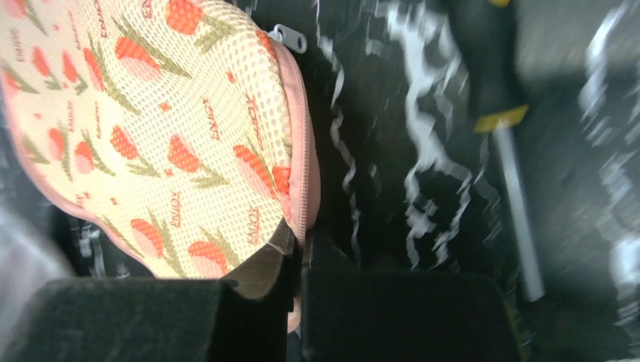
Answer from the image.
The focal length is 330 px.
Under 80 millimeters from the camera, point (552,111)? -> no
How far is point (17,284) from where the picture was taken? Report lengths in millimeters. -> Close to 297 millimeters.
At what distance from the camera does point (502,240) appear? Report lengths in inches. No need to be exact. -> Roughly 5 inches from the viewpoint.
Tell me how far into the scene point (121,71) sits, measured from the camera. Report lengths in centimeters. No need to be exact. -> It's 18 centimeters away.
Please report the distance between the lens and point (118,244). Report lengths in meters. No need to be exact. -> Around 0.22 meters.
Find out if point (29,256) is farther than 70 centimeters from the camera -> no
